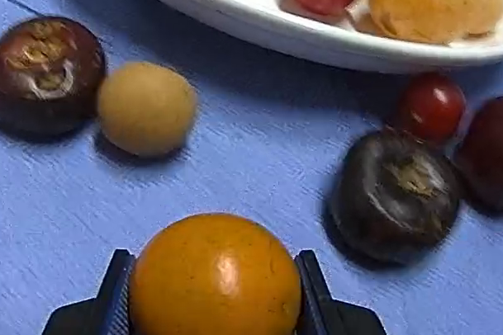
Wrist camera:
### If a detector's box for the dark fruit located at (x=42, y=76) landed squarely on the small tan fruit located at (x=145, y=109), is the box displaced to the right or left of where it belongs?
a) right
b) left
a)

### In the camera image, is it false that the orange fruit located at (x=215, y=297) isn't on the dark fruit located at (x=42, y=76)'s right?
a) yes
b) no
a)

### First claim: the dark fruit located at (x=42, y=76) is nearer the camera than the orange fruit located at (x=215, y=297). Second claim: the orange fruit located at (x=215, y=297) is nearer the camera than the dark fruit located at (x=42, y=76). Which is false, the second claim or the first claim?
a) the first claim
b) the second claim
a)

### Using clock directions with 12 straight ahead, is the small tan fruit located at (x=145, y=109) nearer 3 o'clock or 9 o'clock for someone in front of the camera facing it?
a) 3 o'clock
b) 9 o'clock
a)

